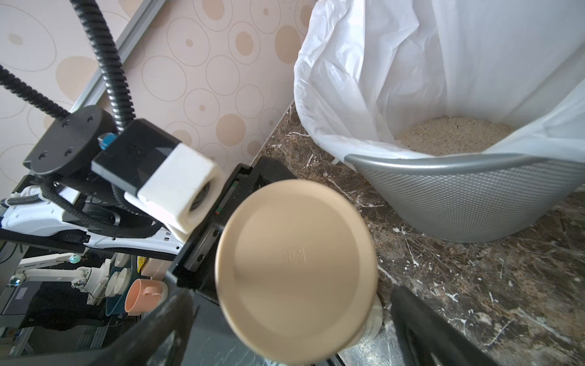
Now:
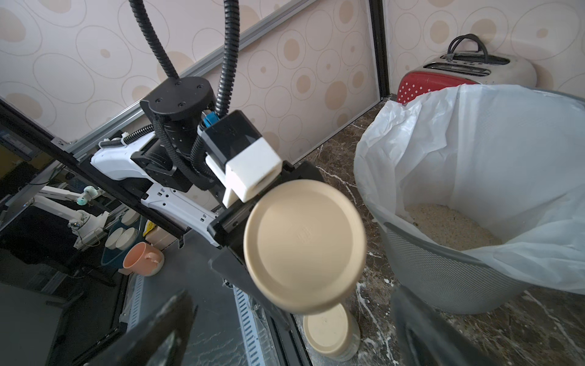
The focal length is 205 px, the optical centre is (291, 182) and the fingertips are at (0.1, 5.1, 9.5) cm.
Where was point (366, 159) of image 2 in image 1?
[312, 84]
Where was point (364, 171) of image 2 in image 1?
[313, 100]
